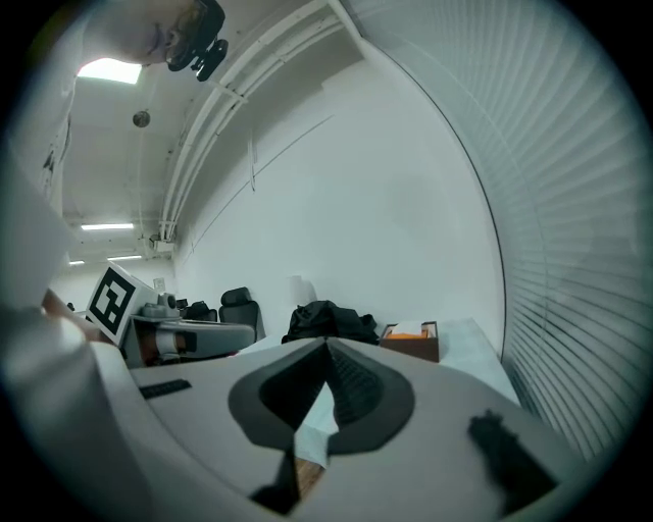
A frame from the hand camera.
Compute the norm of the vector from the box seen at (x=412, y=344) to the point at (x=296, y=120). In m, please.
Approximately 1.630 metres

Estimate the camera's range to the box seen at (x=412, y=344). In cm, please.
Approximately 44.1 centimetres

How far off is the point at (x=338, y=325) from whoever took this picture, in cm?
Approximately 69.7 centimetres

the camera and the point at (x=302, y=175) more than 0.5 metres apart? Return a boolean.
True

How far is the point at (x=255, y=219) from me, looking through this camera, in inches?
Approximately 50.4 inches

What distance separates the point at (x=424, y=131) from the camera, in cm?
Approximately 58.5 centimetres

